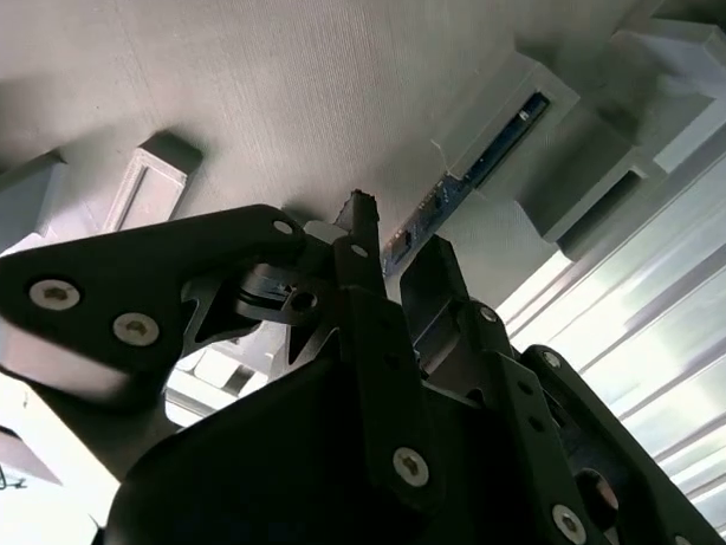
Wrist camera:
* **pixel (274,448) or pixel (706,77) nearer camera:** pixel (274,448)
* **pixel (453,277) or pixel (88,263) nearer camera:** pixel (88,263)
* **pixel (519,85) or pixel (658,136) nearer camera:** pixel (519,85)
* **pixel (497,90) camera distance (centimetres):** 12.9
* **est. distance pixel (519,85) to pixel (706,77) (centimetres):** 4.4
